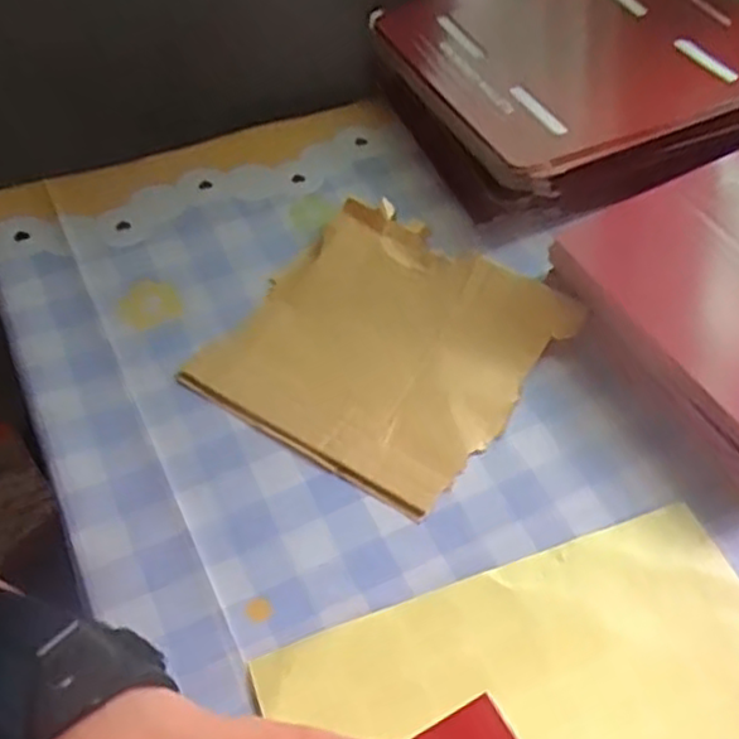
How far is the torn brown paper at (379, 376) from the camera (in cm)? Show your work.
Edge pixels: (273, 281), (507, 425)
True span ≈ 14.6 cm
Apparent span = √((507 − 273)² + (425 − 281)²) = 275 px
Focal length ≈ 800 px
Distance from the camera = focal length × true span ÷ apparent span = 800 × 14.6 ÷ 275 = 42.5 cm
